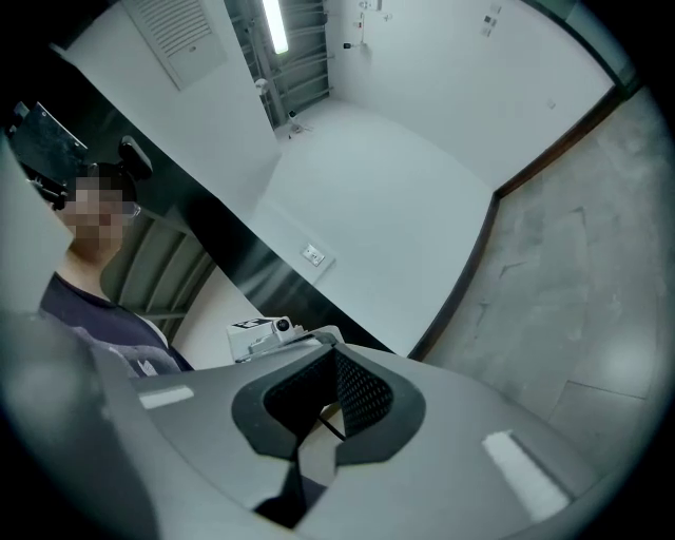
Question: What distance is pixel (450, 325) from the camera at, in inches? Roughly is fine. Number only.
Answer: 53

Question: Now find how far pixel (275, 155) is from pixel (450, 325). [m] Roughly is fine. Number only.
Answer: 2.80

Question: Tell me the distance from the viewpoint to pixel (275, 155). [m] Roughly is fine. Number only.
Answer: 1.74

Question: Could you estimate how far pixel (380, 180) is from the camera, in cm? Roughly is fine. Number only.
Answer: 167

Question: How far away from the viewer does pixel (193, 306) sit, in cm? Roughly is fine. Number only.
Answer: 204

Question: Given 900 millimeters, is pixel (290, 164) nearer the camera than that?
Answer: No

